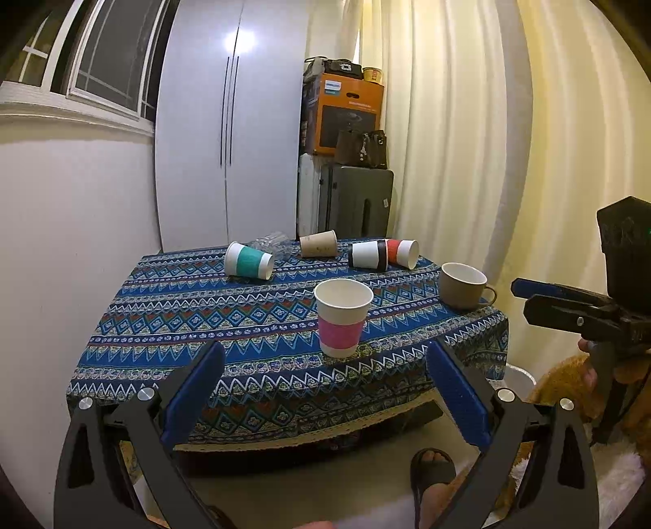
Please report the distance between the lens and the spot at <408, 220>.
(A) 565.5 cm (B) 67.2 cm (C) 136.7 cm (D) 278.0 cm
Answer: C
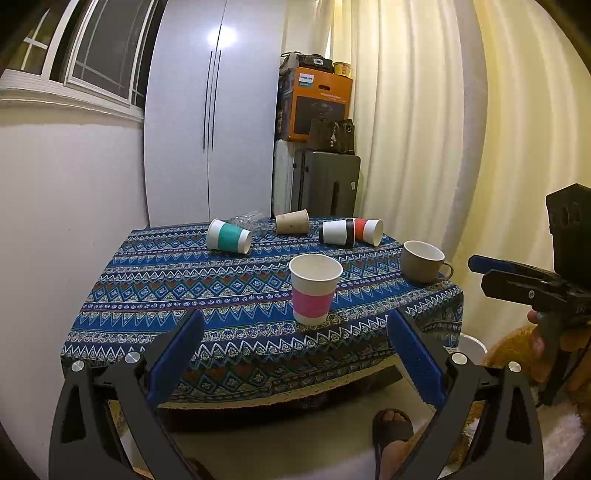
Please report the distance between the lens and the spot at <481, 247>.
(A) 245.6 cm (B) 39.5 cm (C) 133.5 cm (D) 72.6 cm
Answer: D
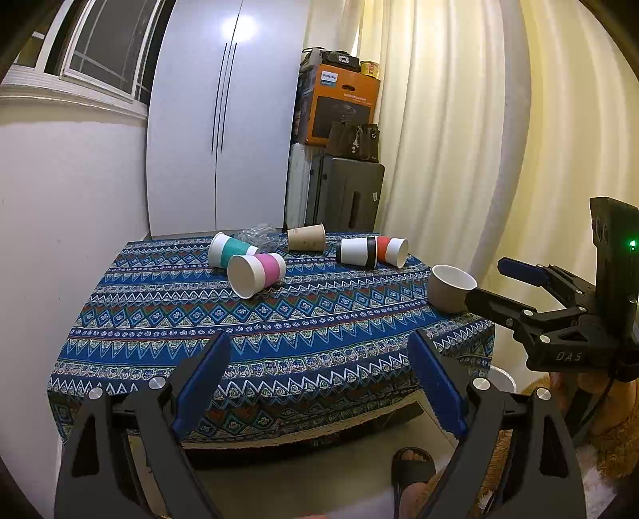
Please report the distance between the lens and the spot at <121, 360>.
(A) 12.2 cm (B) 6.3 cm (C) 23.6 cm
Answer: C
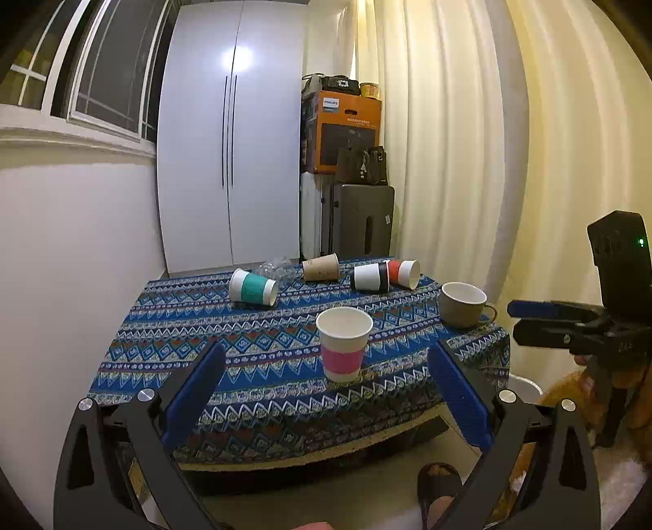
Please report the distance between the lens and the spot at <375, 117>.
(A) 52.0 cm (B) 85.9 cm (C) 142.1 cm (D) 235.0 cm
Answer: C
